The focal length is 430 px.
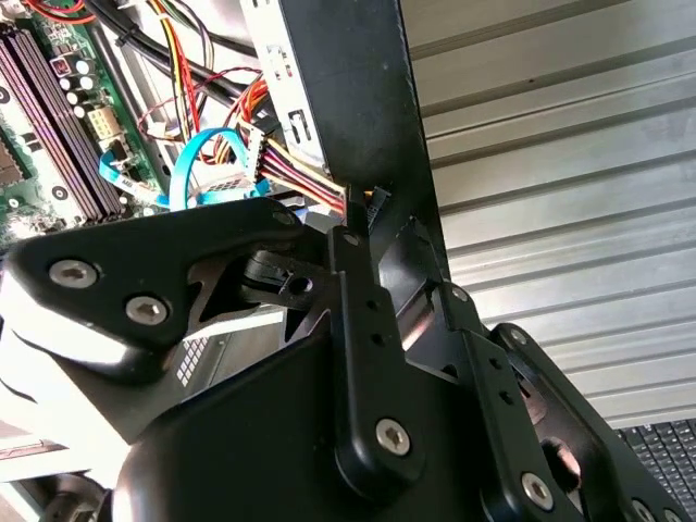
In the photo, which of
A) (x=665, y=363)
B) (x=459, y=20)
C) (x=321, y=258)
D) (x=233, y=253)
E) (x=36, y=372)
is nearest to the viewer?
(x=36, y=372)

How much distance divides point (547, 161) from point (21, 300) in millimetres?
341

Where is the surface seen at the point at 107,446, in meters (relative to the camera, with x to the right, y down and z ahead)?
(-0.038, 0.030, 0.067)

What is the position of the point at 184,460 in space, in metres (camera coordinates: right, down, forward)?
(-0.021, 0.026, 0.055)

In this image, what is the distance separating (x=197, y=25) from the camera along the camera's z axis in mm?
264

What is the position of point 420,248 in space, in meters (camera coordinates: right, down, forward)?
(0.024, -0.003, 0.142)

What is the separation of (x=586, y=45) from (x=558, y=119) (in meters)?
0.049

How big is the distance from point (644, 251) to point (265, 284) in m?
0.371

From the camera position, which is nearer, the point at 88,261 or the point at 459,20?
the point at 88,261

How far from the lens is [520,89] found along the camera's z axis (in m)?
0.302

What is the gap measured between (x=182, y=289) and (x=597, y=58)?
1.068 ft

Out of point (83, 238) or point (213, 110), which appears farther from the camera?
point (213, 110)

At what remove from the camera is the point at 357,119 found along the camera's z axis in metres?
0.145

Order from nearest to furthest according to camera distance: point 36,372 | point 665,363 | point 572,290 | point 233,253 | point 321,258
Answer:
point 36,372, point 233,253, point 321,258, point 572,290, point 665,363

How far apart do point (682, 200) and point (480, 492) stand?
0.371 m

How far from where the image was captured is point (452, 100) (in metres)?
0.307

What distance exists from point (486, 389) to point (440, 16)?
0.897 ft

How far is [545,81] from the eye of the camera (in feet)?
0.981

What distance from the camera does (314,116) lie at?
0.478ft

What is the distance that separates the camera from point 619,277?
1.227ft

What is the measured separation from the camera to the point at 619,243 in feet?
1.173

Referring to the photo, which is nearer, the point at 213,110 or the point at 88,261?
the point at 88,261

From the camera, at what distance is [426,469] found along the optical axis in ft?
0.234
